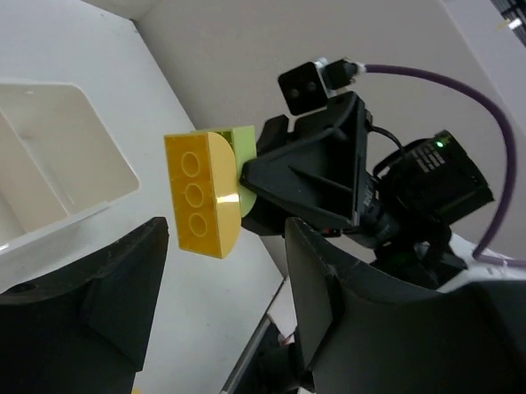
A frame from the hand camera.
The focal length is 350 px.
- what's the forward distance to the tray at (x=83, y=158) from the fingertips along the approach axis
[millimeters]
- ~192mm
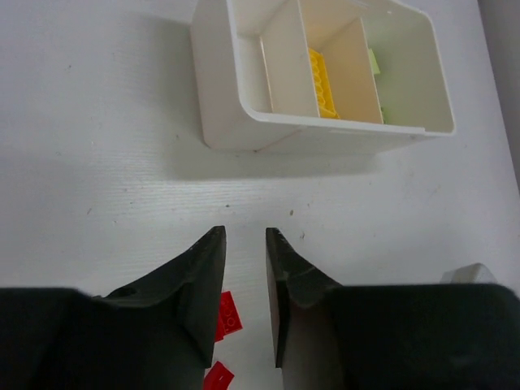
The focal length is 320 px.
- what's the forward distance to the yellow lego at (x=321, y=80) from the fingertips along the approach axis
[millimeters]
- ~229mm
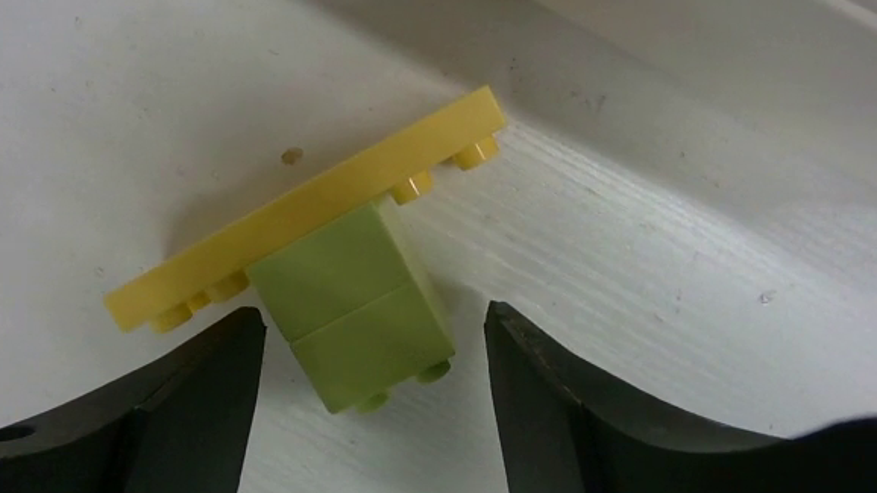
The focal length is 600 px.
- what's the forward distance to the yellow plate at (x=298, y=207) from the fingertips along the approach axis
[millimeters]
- ~6mm
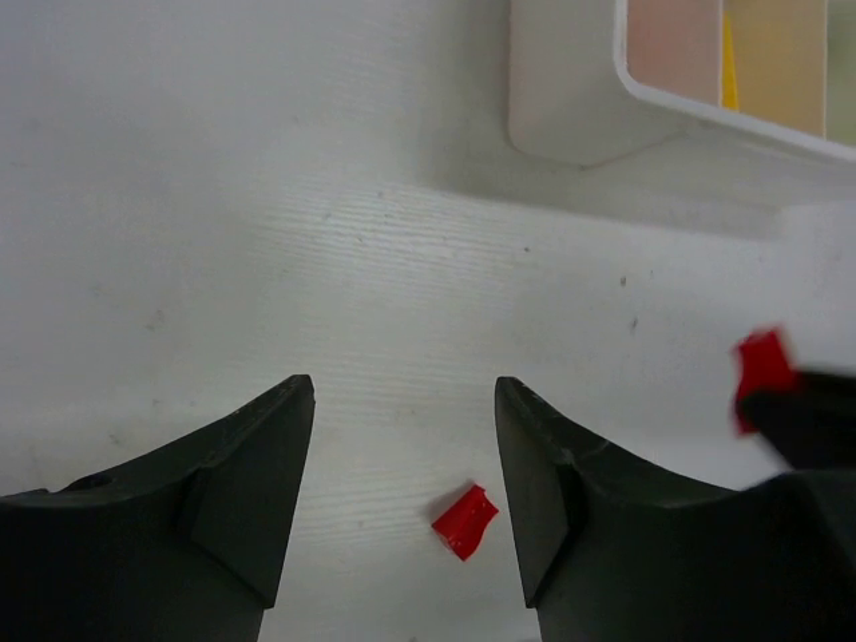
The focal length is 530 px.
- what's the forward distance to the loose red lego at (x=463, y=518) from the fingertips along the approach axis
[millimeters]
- ~8mm
